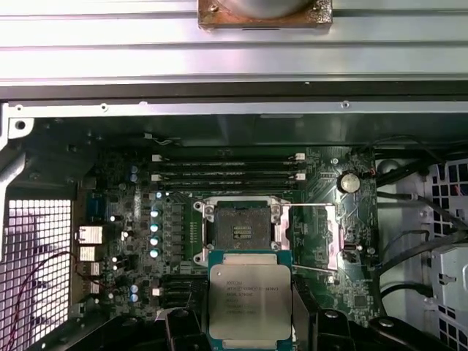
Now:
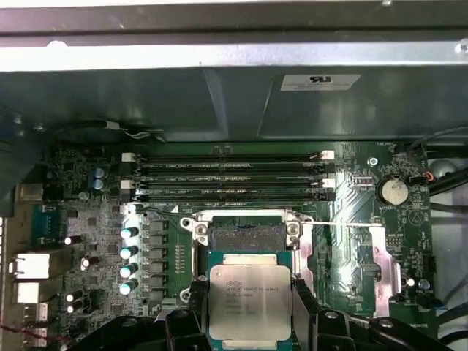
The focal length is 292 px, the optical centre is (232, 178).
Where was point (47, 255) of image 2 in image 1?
[100, 228]
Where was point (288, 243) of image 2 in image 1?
[272, 221]
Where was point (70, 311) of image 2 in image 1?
[115, 268]
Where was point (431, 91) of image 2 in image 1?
[353, 118]
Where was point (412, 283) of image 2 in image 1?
[360, 248]
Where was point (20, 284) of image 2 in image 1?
[81, 248]
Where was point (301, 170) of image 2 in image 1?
[282, 167]
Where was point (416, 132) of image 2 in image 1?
[364, 140]
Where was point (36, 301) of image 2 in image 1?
[93, 259]
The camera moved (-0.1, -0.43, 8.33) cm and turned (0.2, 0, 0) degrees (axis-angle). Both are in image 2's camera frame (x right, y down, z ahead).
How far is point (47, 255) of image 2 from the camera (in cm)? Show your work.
In image 1: (100, 228)
Lens distortion: small
With the camera's turn undone = (100, 228) rotated by (-0.2, 0, 0) degrees = (100, 229)
Parallax in x = 100 − 47 = 53 px
Pixels from centre = 100 − 232 = -132 px
Depth = (focal length × move right − pixels from centre × move ahead) / parallax = (292 × (-0.1) − (-132) × 8.33) / 53 = (-29.2 − (-1099.56)) / 53 = 1070.36 / 53 = 20.2 cm
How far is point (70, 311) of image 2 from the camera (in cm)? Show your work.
In image 1: (115, 268)
Lens distortion: small
With the camera's turn undone = (115, 268) rotated by (-0.2, 0, 0) degrees = (115, 269)
Parallax in x = 115 − 70 = 45 px
Pixels from centre = 115 − 232 = -117 px
Depth = (focal length × move right − pixels from centre × move ahead) / parallax = (292 × (-0.1) − (-117) × 8.33) / 45 = (-29.2 − (-974.61)) / 45 = 945.41 / 45 = 21.0 cm
